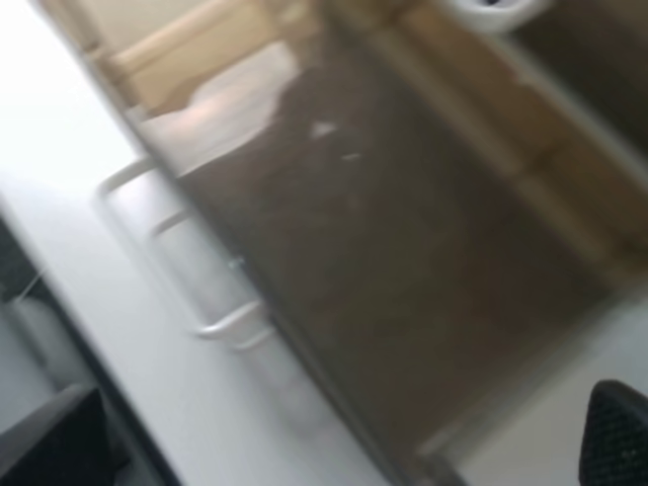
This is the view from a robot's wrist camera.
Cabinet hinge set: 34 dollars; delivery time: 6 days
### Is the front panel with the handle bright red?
No, it's white.

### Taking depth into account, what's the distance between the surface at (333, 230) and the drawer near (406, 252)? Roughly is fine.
55mm

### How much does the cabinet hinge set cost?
34 dollars

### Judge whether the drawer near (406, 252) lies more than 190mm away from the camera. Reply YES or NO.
YES

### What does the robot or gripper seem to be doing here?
Possibly opening or closing a drawer

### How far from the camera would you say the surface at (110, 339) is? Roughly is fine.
424mm

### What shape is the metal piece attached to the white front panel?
It is a long, narrow loop with rounded corners.

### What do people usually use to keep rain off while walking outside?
An umbrella

